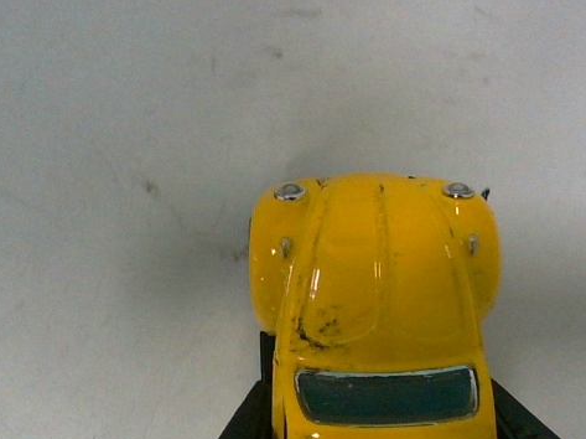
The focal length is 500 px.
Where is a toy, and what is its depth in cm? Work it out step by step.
Pixel: (374, 267)
Endpoints: (274, 373), (488, 373)
Size in the image = 488 - 274 = 214 px
True size ~ 3.6 cm
Depth = focal length * true size / size in the image = 500 * 3.6 / 214 = 8.4 cm
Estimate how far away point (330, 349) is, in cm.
8.1
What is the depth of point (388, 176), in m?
0.094
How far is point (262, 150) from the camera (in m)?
0.114
